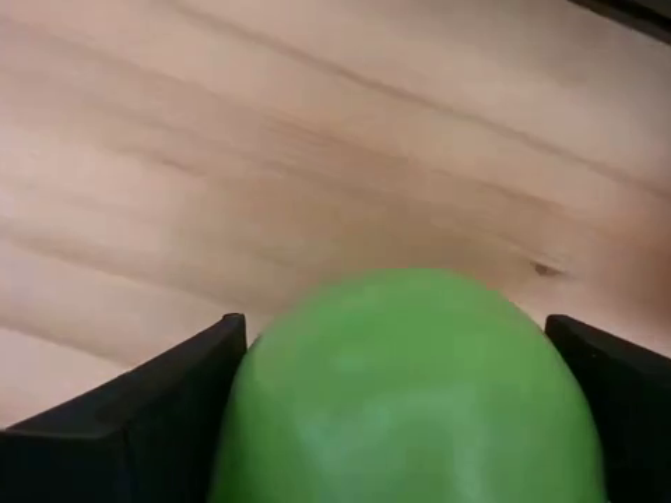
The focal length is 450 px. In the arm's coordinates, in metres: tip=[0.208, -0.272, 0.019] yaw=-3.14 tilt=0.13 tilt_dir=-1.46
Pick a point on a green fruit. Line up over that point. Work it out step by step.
Green fruit: pixel (408, 403)
Going straight down, the gripper lands at: (403, 331)
Error right in the picture: about -0.003 m
Error up in the picture: about 0.006 m (measured in the arm's xy plane; from this camera angle, the point appears below the landing spot)
Picture right, in the arm's axes = (cos(yaw), sin(yaw)) = (cos(-3.14), sin(-3.14)) = (-1.000, -0.002)
Picture up, in the arm's axes = (-sin(yaw), cos(yaw)) = (0.002, -1.000)
Move = error right * picture right + error up * picture up = -0.003 * (-1.000, -0.002) + 0.006 * (0.002, -1.000) = (0.003, -0.006) m
Goal = tip + move = (0.208, -0.272) + (0.003, -0.006) = (0.211, -0.278) m
Length of the move = sqrt(0.003^2 + (-0.006)^2) = 0.007 m
Lined up to begin with (within 0.02 m)? 0.007 < 0.02, so yes
